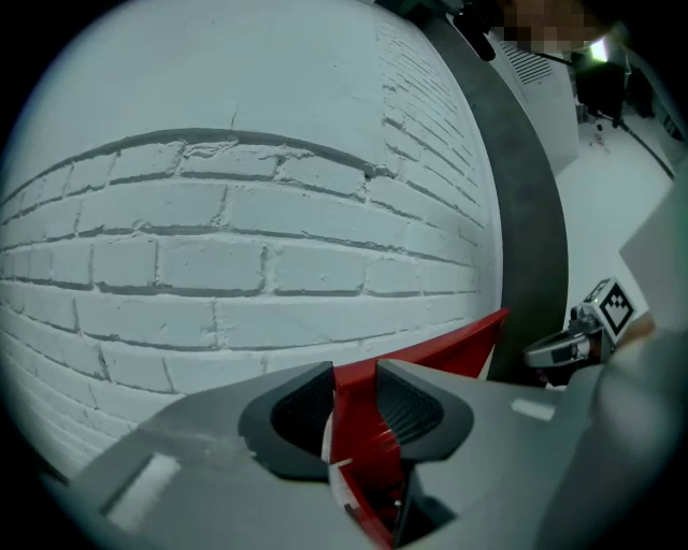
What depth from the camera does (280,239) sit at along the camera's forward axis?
16.6 cm

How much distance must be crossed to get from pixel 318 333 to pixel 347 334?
0.039 meters

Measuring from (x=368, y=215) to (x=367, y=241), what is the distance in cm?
3.7

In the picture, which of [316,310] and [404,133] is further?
[404,133]

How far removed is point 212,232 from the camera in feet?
0.446

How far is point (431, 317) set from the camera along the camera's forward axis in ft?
0.910

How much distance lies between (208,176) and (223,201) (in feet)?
0.121

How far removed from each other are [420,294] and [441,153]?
0.338m

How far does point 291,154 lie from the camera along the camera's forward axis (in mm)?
165

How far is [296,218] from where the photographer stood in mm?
173

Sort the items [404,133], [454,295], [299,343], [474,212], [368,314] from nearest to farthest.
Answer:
[299,343], [368,314], [404,133], [454,295], [474,212]

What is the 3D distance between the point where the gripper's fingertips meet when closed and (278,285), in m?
0.109

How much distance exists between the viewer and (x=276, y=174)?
0.161 metres

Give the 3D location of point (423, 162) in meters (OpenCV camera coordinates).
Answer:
(0.150, -0.225, 0.265)

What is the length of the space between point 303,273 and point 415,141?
1.108 ft

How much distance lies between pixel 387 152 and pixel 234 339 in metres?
0.342

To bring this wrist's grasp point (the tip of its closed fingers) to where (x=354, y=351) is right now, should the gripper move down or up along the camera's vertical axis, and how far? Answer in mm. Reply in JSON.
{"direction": "down", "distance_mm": 50}

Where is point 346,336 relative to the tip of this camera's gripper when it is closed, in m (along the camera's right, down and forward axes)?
(-0.008, 0.026, 0.094)

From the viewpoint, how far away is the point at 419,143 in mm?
263

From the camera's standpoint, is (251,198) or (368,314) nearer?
(251,198)

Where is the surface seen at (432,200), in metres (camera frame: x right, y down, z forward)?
(0.165, -0.146, 0.274)

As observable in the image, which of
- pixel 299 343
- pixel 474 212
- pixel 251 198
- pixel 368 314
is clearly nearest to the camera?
pixel 251 198

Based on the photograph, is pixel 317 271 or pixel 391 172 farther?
pixel 391 172

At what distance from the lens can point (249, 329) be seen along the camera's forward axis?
155 millimetres

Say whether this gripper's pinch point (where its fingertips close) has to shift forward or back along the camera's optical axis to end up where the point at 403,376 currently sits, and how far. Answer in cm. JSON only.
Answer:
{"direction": "back", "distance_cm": 2.9}

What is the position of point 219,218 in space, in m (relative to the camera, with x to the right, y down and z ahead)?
(-0.132, -0.060, 0.138)

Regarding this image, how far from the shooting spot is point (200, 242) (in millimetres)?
131
